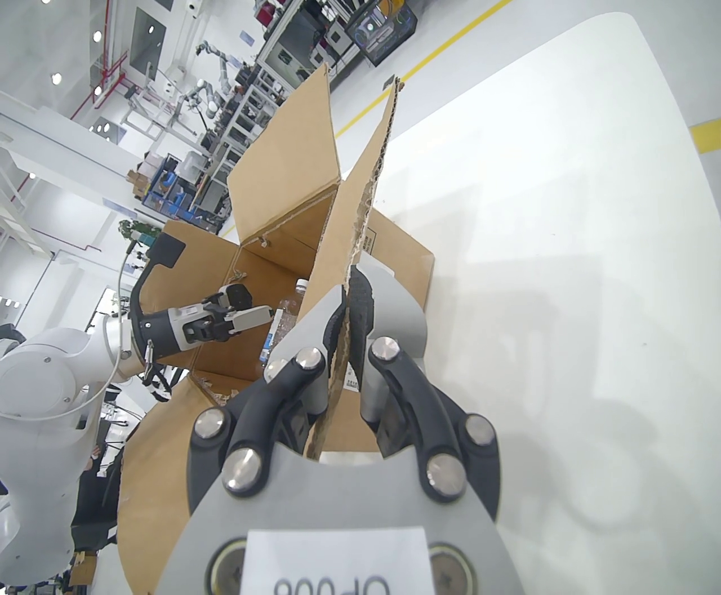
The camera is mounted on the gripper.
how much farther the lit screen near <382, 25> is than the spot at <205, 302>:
181 centimetres
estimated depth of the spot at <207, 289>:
41 centimetres
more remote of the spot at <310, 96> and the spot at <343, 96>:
the spot at <343, 96>
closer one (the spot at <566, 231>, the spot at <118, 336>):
the spot at <566, 231>
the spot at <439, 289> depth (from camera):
32 centimetres
